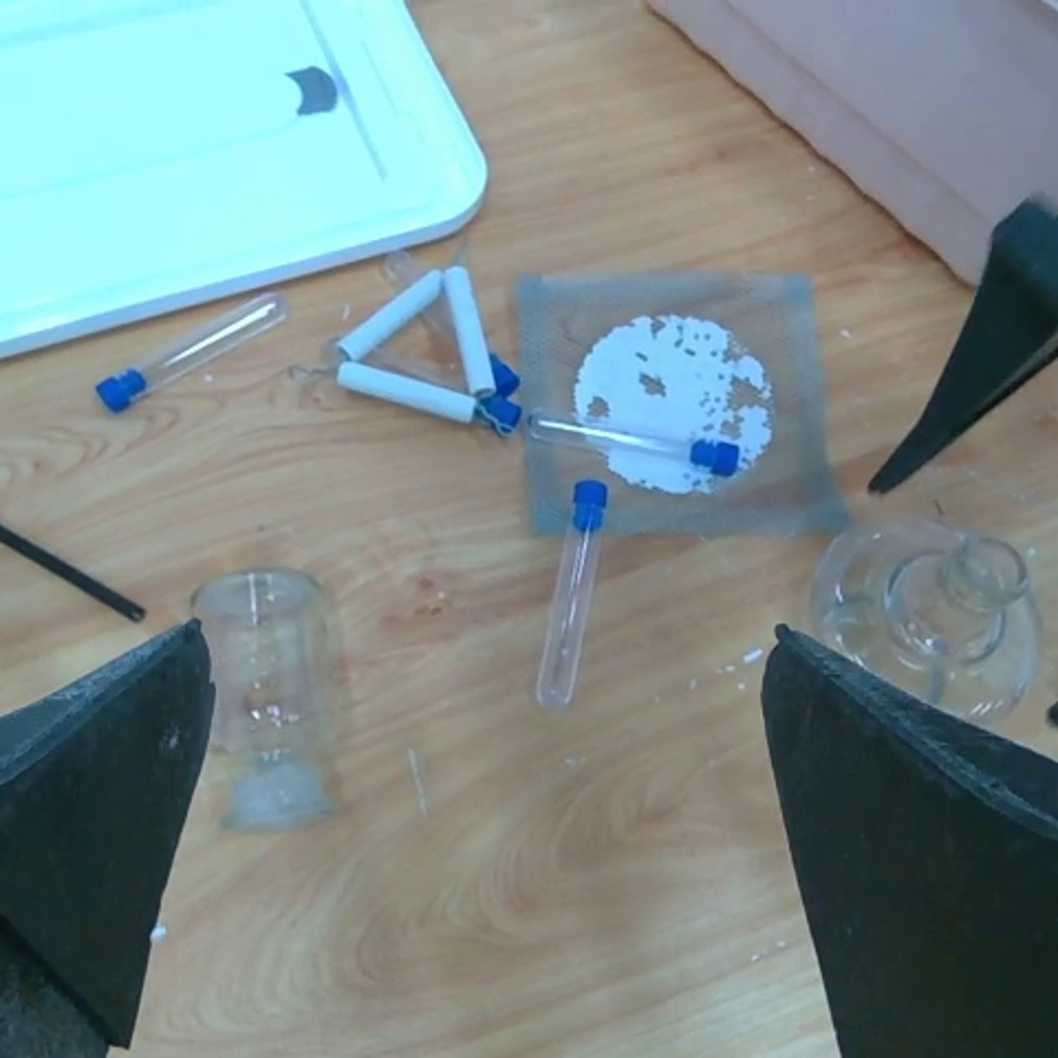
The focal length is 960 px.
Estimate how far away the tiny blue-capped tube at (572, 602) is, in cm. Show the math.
Actual span ≈ 8.5 cm
Edge pixels: (551, 709), (596, 482)
Span in pixels = √((596 - 551)² + (709 - 482)²) = 231 px
Depth = focal length × actual span / span in pixels = 960 × 8.5 / 231 = 35.3 cm
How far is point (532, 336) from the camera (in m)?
0.403
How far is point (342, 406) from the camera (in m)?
0.389
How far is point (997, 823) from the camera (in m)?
0.081
